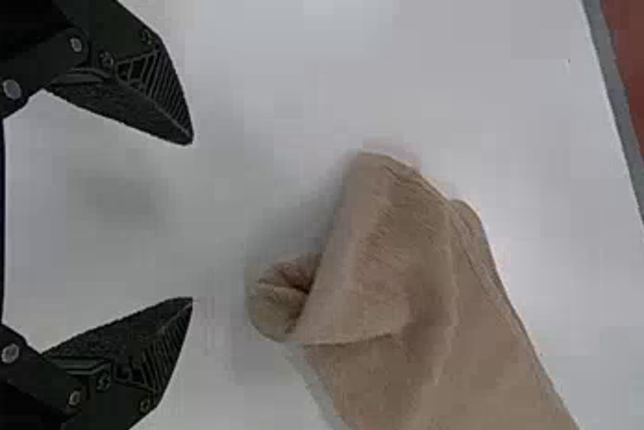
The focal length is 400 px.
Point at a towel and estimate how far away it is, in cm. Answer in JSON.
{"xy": [391, 306], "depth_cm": 28.6}
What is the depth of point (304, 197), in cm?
27.3
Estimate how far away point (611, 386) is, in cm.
44.9
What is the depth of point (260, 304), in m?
0.259
